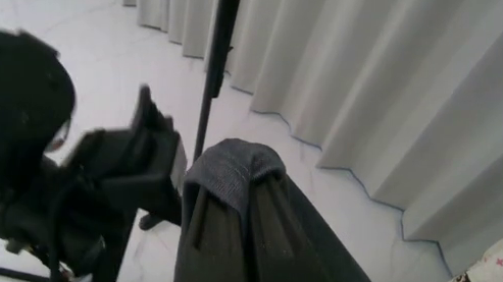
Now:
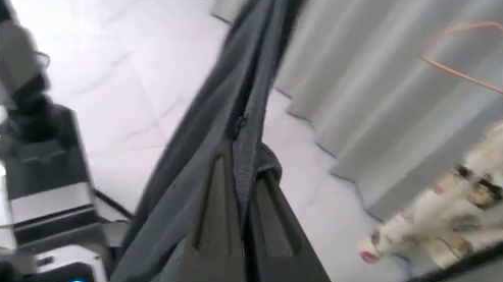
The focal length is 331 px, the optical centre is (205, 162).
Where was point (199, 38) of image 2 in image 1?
[133, 53]
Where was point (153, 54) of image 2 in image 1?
[84, 85]
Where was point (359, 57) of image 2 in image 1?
[317, 29]
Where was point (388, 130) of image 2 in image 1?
[374, 103]
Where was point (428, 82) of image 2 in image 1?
[408, 37]
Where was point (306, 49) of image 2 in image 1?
[255, 35]
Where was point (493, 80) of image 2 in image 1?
[489, 15]
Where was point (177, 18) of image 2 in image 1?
[103, 38]
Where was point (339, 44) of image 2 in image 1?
[290, 20]
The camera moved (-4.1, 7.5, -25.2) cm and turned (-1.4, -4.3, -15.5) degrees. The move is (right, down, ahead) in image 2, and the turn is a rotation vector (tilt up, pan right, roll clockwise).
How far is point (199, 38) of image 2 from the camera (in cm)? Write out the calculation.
In image 1: (133, 53)
Lens distortion: small
With the camera's turn undone = (133, 53) rotated by (1.4, 4.3, 15.5) degrees = (190, 33)
Disparity in x = 190 − 199 = -9 px, too small to triangulate
Depth ≈ 200.1 cm
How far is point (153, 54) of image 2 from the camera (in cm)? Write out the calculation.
In image 1: (84, 85)
Lens distortion: small
With the camera's turn undone = (84, 85) rotated by (1.4, 4.3, 15.5) degrees = (136, 52)
Disparity in x = 136 − 153 = -17 px
Pixels from centre = 136 − 205 = -69 px
Depth = (focal length × move right − pixels from centre × move ahead) ÷ disparity = (331 × (-4.1) − (-69) × (-25.2)) ÷ (-17) = (-1357.1 − 1738.8) ÷ (-17) = -3095.9 ÷ (-17) = 182.1 cm
